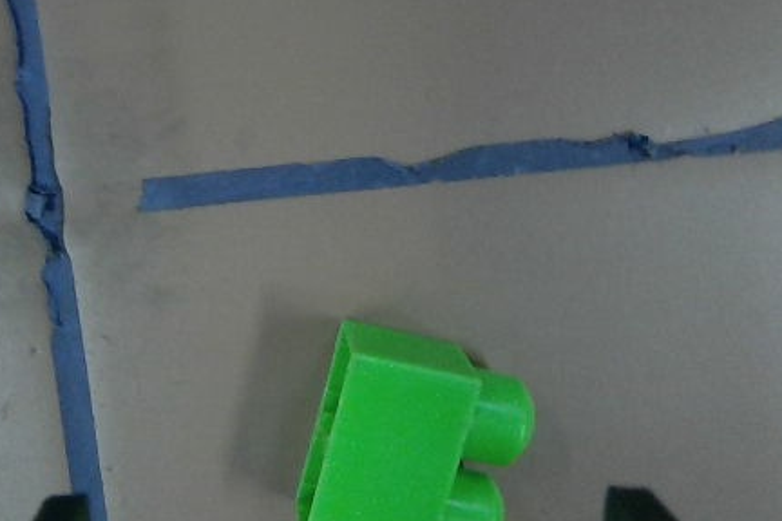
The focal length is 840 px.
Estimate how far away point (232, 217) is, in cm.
25.7
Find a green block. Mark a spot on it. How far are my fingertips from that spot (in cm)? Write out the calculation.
Where the fingertips would meet: at (342, 511), depth ≈ 16.0 cm
Green block: at (388, 498), depth ≈ 23.6 cm
Ahead = object depth - fingertip depth = 23.6 - 16.0 = 7.6 cm
Right of the fingertips ≈ 1.8 cm
Down from the fingertips ≈ 2.4 cm
Straight-line distance = sqrt(ahead^2 + right^2 + down^2) = sqrt(7.6^2 + 1.8^2 + 2.4^2) = 8.2 cm
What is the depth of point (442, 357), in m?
0.246
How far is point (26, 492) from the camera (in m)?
0.273
